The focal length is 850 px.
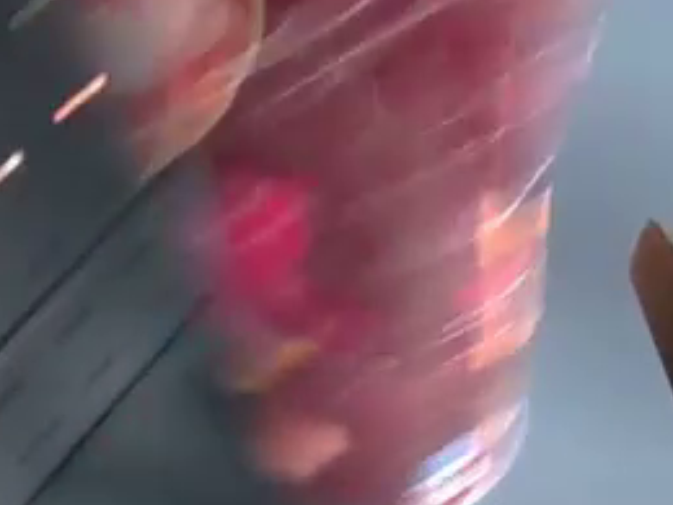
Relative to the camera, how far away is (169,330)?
237 mm

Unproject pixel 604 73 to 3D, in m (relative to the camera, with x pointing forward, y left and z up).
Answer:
(0.307, -0.091, 0.061)

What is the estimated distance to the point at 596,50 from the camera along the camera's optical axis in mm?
315

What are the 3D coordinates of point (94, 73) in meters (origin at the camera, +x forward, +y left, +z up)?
(0.168, 0.049, 0.036)

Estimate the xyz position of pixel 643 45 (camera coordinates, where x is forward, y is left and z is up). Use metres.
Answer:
(0.316, -0.107, 0.072)

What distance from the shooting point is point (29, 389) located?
0.632 feet

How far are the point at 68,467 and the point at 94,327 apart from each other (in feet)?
0.140

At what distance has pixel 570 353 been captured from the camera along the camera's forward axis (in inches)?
9.42

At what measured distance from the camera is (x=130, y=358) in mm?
225

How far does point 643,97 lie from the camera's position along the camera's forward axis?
0.984 ft

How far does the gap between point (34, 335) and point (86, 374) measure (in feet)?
0.090

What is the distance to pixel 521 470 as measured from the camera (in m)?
0.219

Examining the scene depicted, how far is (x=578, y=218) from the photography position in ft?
0.880

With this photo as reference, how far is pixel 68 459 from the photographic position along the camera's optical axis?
21.9cm
